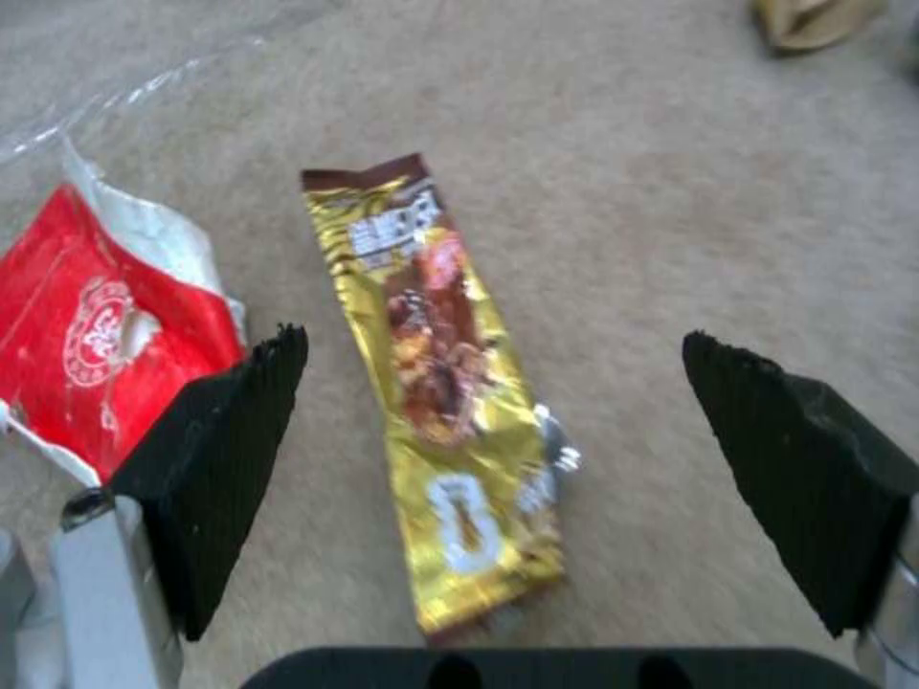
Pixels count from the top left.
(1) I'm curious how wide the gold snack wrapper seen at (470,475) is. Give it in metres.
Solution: Somewhere near 0.062 m.
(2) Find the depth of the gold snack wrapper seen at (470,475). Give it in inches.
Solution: I'd estimate 6.7 in.
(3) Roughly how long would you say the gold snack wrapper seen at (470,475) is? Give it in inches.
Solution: I'd put the gold snack wrapper seen at (470,475) at 7.5 in.
